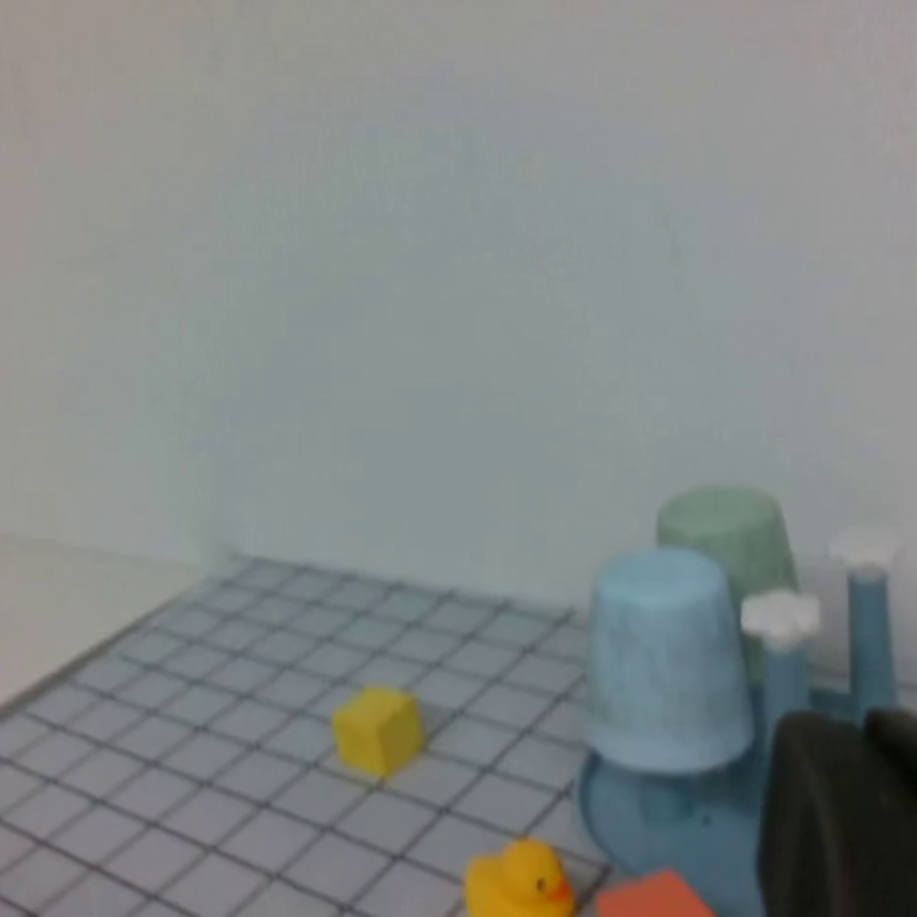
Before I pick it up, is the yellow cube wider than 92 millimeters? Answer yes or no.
no
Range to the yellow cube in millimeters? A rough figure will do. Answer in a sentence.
That's 561 millimeters.
